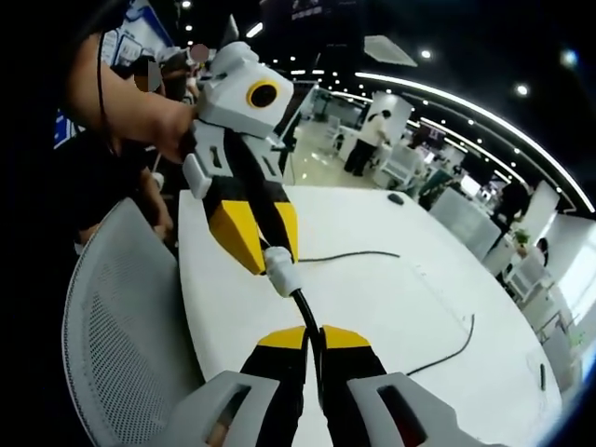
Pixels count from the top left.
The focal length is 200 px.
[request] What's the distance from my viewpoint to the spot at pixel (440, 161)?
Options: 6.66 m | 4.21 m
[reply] 4.21 m
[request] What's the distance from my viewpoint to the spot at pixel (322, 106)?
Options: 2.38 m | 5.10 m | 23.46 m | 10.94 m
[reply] 5.10 m
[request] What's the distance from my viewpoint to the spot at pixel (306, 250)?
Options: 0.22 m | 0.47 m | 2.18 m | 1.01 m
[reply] 0.47 m
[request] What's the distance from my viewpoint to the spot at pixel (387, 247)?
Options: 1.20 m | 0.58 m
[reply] 0.58 m
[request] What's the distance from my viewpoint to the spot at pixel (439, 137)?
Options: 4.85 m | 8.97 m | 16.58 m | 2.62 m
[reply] 2.62 m
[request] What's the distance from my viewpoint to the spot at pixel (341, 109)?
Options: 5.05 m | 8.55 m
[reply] 5.05 m
